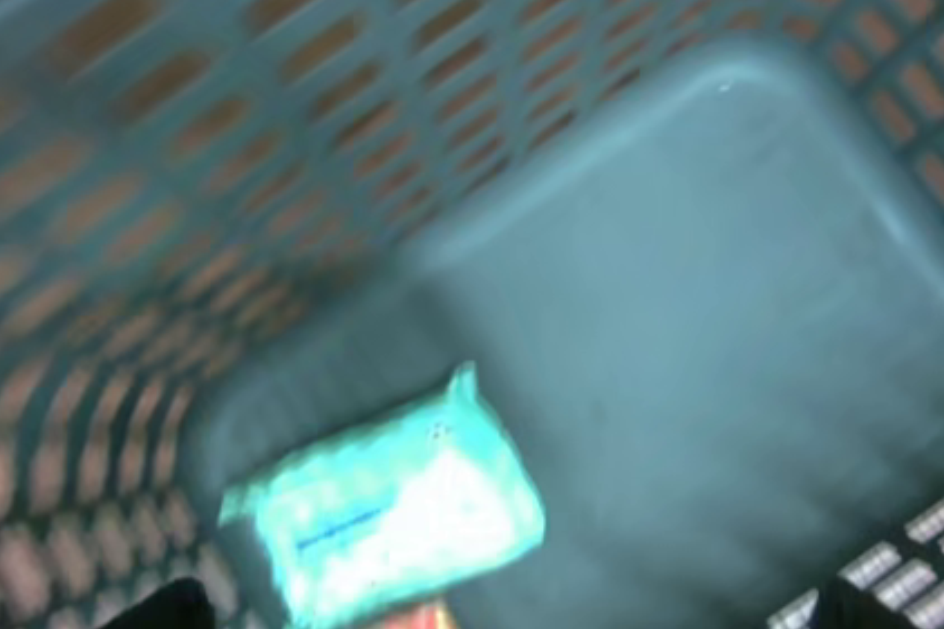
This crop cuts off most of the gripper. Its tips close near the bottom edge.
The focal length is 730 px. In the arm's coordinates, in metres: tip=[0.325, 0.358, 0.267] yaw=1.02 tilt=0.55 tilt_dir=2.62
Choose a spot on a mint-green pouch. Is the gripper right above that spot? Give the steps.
Mint-green pouch: at (394, 509)
Spot straight below the gripper: (506, 490)
Gap right in the picture: about -0.048 m
Gap up in the picture: about -0.008 m
Picture right, in the arm's axes = (cos(yaw), sin(yaw)) = (cos(1.02), sin(1.02)) = (0.523, 0.852)
Picture up, in the arm's axes = (-sin(yaw), cos(yaw)) = (-0.852, 0.523)
Move = gap right * picture right + gap up * picture up = -0.048 * (0.523, 0.852) + (-0.008) * (-0.852, 0.523) = (-0.018, -0.045) m
Target = tip + move = (0.325, 0.358) + (-0.018, -0.045) = (0.307, 0.313) m
Length of the move = sqrt((-0.018)^2 + (-0.045)^2) = 0.048 m
Lined up (within 0.02 m)? 0.048 >= 0.02, so no
